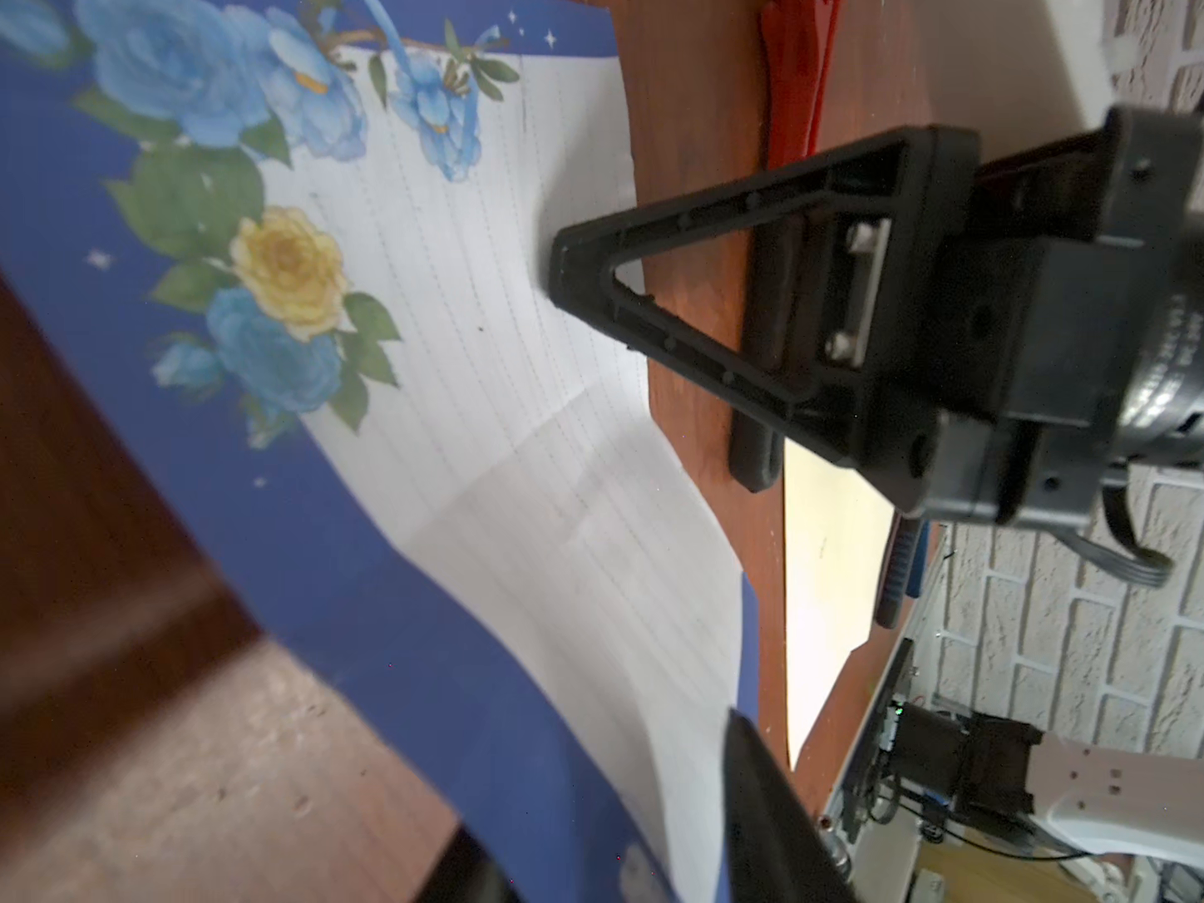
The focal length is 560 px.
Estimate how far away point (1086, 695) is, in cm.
72.1
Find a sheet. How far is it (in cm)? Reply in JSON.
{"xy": [264, 152], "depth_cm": 8.9}
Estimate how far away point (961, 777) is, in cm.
46.9
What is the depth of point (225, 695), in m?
0.094
